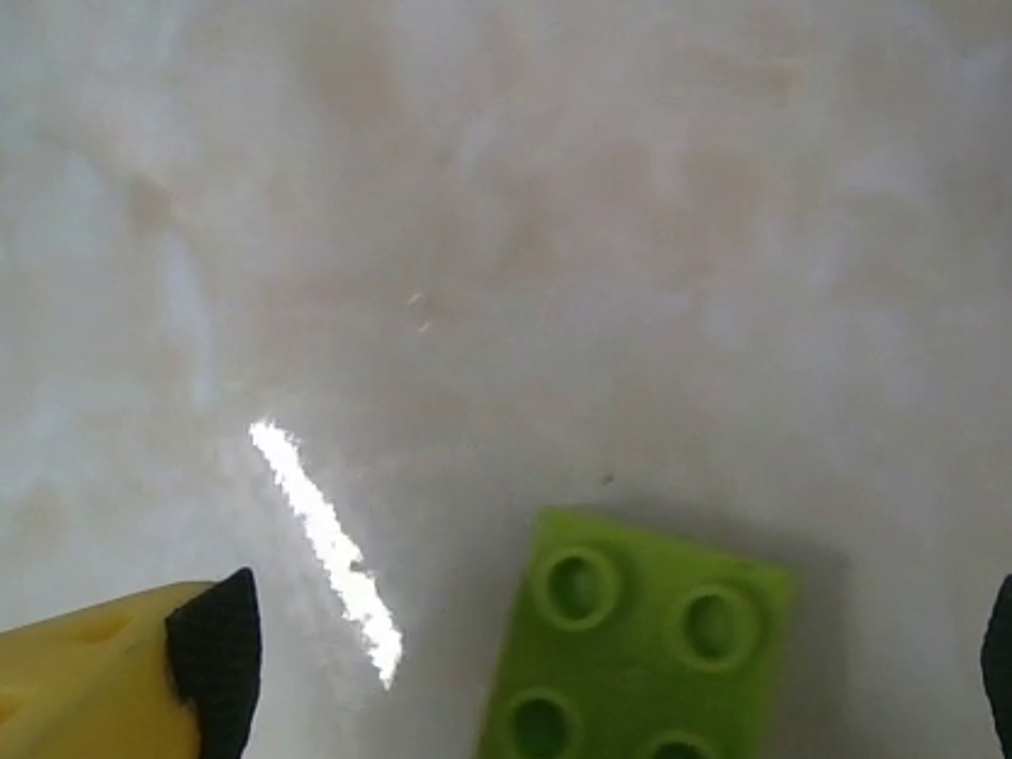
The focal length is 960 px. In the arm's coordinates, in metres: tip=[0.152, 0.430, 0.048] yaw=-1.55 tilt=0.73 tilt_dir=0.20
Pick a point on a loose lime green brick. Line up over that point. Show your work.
Loose lime green brick: pixel (638, 696)
Spot straight below the gripper: (646, 612)
Gap right in the image ≈ -0.001 m
Gap up in the image ≈ -0.009 m
Image right, in the arm's axes = (cos(yaw), sin(yaw)) = (cos(-1.55), sin(-1.55)) = (0.021, -1.000)
Image up, in the arm's axes = (-sin(yaw), cos(yaw)) = (1.000, 0.021)
Move = gap right * image right + gap up * image up = -0.001 * (0.021, -1.000) + (-0.009) * (1.000, 0.021) = (-0.009, 0.001) m
Target = tip + move = (0.152, 0.430) + (-0.009, 0.001) = (0.143, 0.431) m
Length of the move = sqrt((-0.009)^2 + 0.001^2) = 0.009 m
Already lined up (within 0.02 m)? 0.009 < 0.02, so yes
